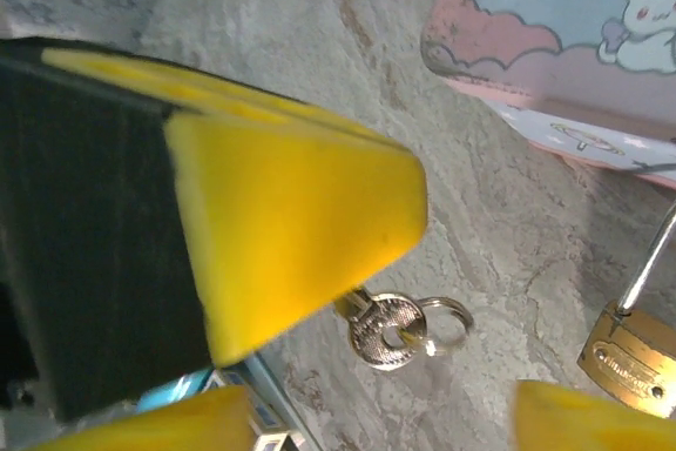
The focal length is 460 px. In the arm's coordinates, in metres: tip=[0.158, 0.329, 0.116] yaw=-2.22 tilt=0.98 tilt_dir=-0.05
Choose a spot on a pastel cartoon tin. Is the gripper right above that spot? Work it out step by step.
Pastel cartoon tin: pixel (610, 32)
Going straight down, the gripper lands at: (558, 391)
Error right in the image ~ 0.051 m
Error up in the image ~ 0.079 m
Image right, in the arm's axes = (cos(yaw), sin(yaw)) = (cos(-2.22), sin(-2.22)) = (-0.605, -0.797)
Image up, in the arm's axes = (-sin(yaw), cos(yaw)) = (0.797, -0.605)
Move = error right * image right + error up * image up = 0.051 * (-0.605, -0.797) + 0.079 * (0.797, -0.605) = (0.032, -0.088) m
Target = tip + move = (0.158, 0.329) + (0.032, -0.088) = (0.190, 0.241) m
Length of the move = sqrt(0.032**2 + (-0.088)**2) = 0.094 m
Lined up (within 0.02 m)? 0.094 >= 0.02, so no
